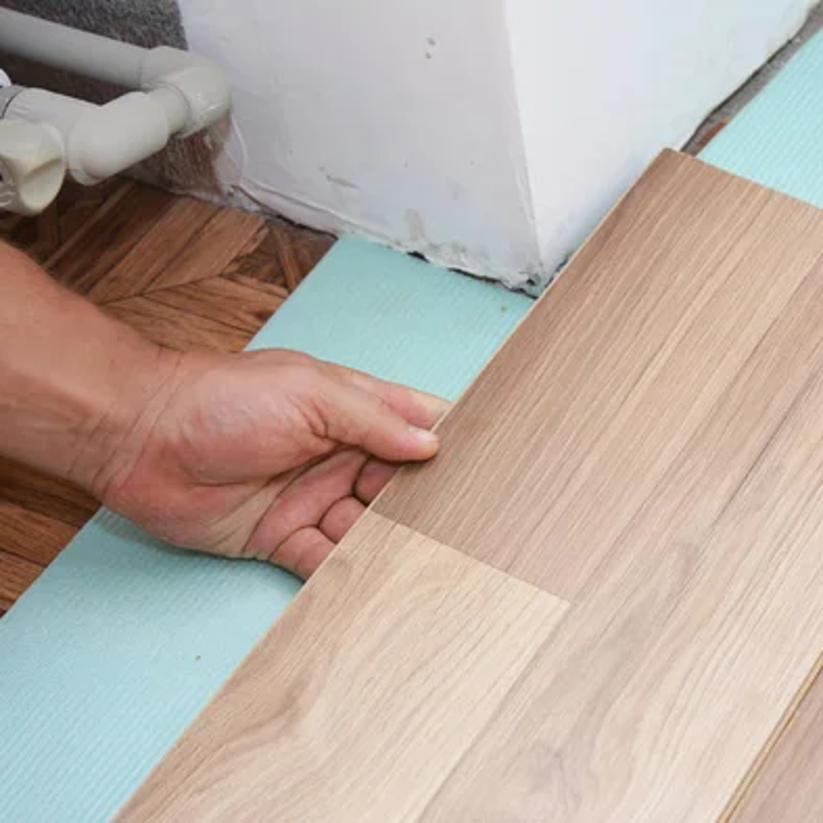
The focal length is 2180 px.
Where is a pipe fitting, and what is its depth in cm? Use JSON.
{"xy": [195, 95], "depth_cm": 111.6}
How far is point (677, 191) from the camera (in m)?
1.13
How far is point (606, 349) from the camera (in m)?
1.06
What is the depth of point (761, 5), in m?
1.21
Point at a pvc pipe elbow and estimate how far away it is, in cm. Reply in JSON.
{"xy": [115, 136], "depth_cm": 110.1}
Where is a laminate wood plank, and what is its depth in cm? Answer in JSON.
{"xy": [677, 491], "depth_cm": 100.3}
